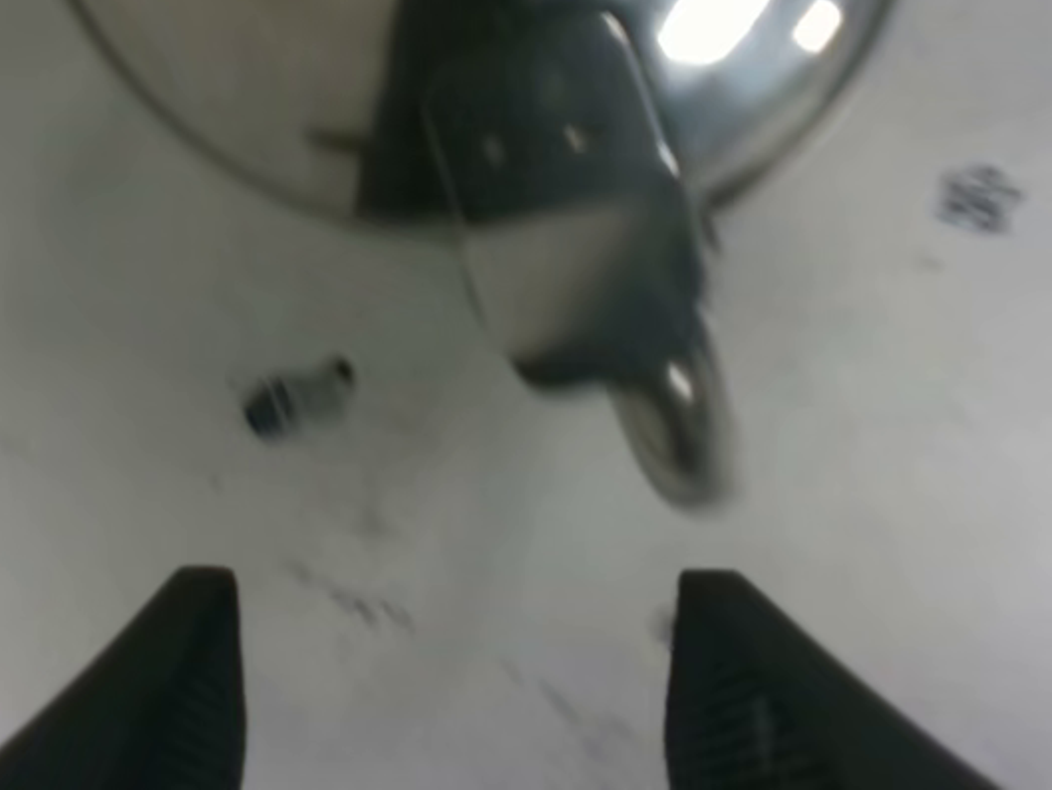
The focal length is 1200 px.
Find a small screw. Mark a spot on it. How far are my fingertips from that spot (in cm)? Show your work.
Where the fingertips would meet: at (460, 615), depth ≈ 12.4 cm
Small screw: at (301, 398), depth ≈ 19.9 cm
Forward = object depth - fingertip depth = 19.9 - 12.4 = 7.5 cm
Right of the fingertips ≈ -2.4 cm
Down from the fingertips ≈ -1.7 cm
Total distance = sqrt(forward^2 + right^2 + down^2) = sqrt(7.5^2 + (-2.4)^2 + (-1.7)^2) = 8.1 cm
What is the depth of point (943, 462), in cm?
18.0
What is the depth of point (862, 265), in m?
0.178
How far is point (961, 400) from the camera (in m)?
0.178
